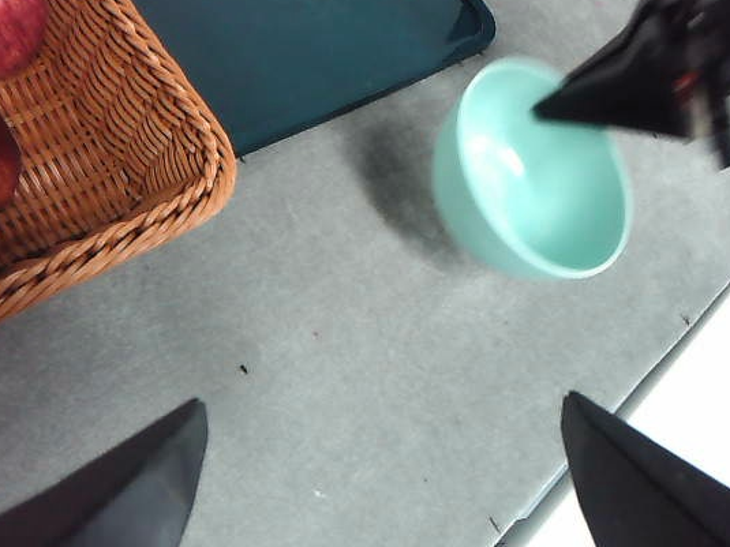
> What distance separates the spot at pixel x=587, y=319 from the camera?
It's about 41.2cm away.
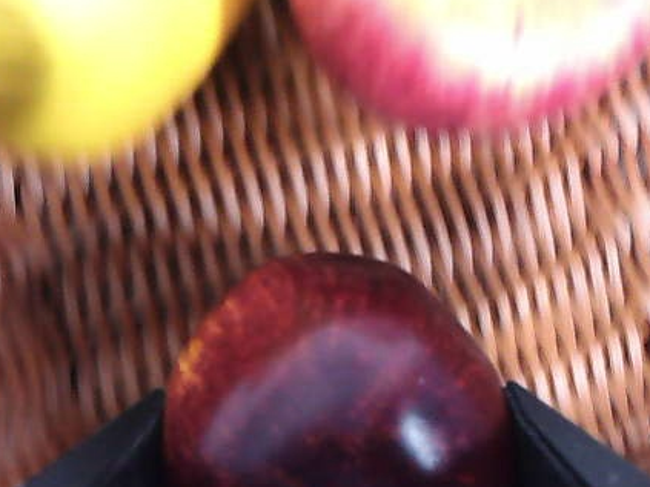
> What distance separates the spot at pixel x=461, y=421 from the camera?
It's about 9.9cm away.
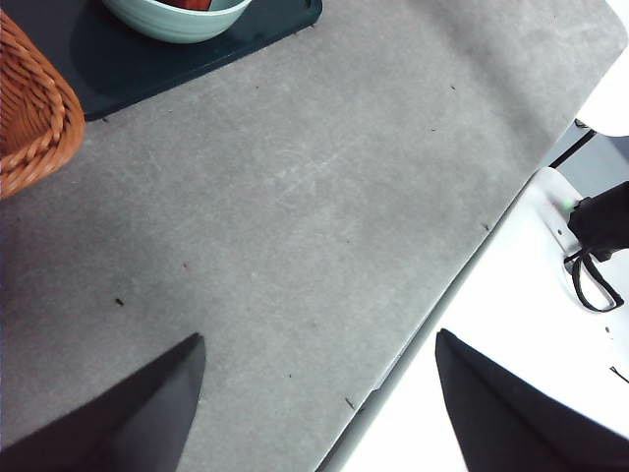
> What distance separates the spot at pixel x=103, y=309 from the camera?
It's about 25.4cm away.
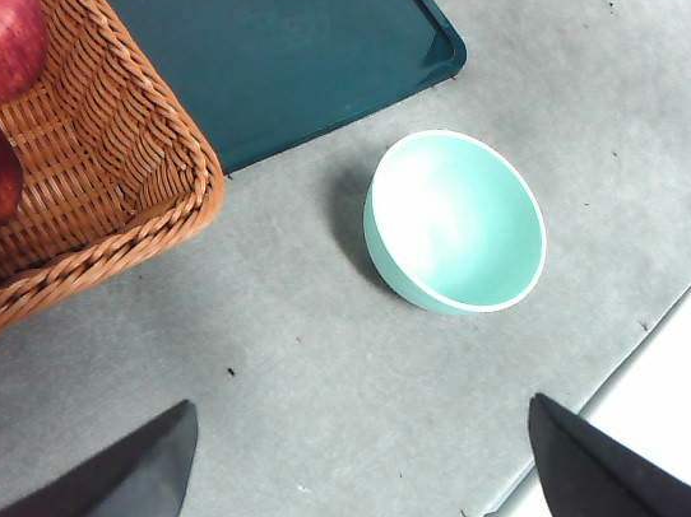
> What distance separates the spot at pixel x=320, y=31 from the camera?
It's about 43.4cm away.
